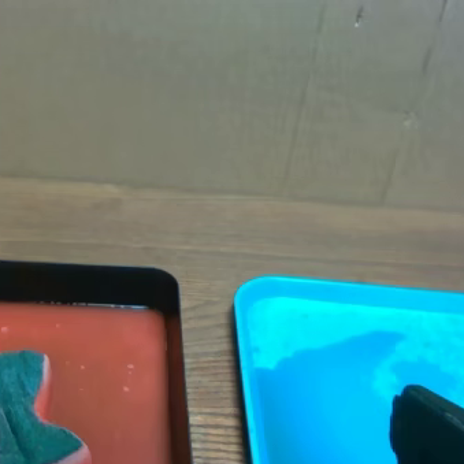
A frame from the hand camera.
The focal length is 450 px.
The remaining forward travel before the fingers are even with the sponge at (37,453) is 9 cm.
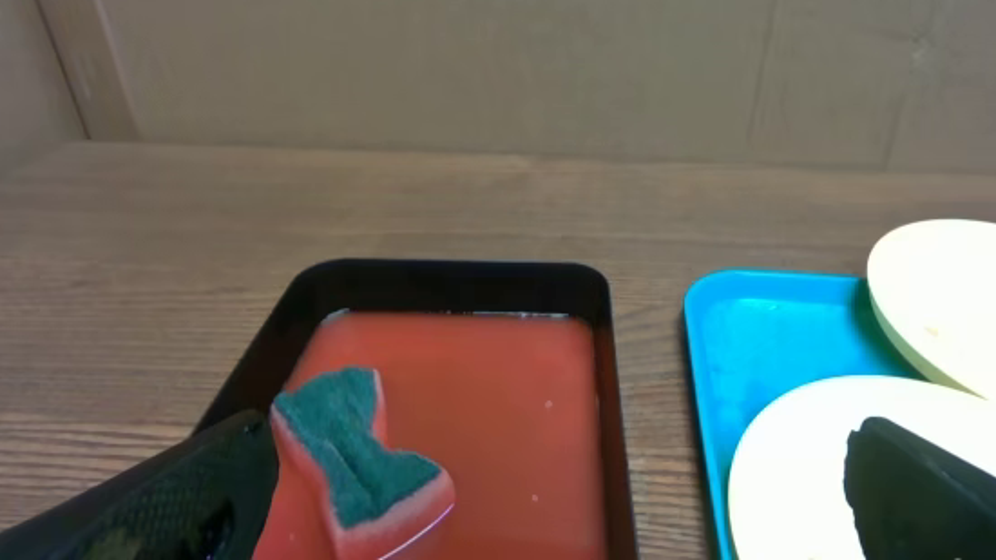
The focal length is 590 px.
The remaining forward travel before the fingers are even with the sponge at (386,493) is 10 cm.
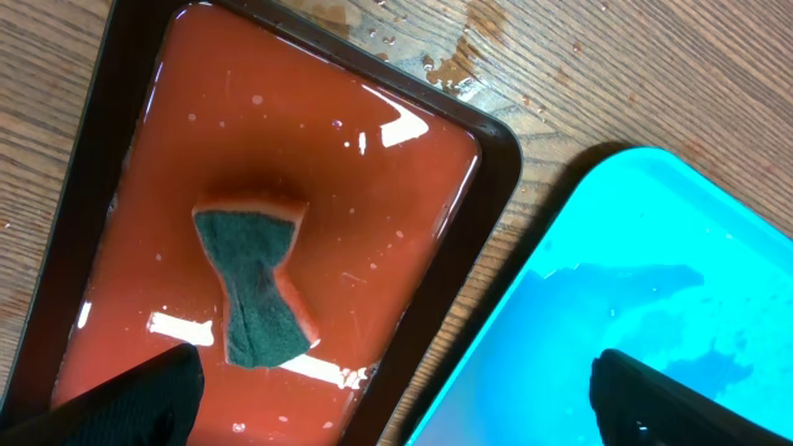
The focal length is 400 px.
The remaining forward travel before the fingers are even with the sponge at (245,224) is 10 cm.
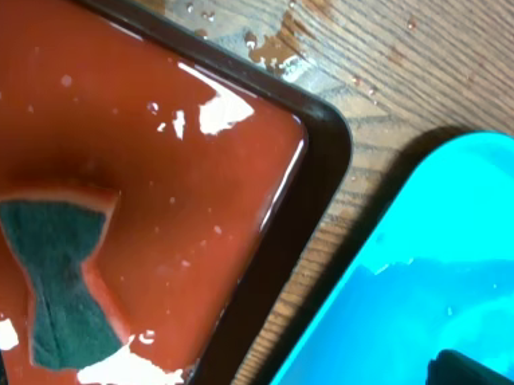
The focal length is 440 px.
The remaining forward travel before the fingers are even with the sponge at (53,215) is 10 cm.
